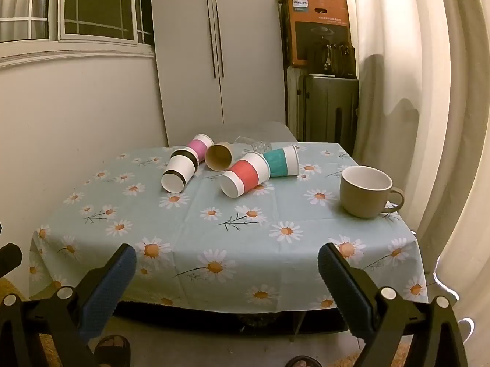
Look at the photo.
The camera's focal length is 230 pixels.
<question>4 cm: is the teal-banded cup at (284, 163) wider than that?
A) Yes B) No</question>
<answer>A</answer>
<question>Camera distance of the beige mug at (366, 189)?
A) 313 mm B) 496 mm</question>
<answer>A</answer>
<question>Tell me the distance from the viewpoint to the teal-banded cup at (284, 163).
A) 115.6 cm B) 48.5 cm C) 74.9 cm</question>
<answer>B</answer>
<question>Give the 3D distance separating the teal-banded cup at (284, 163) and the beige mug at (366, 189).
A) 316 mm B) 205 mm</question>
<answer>B</answer>
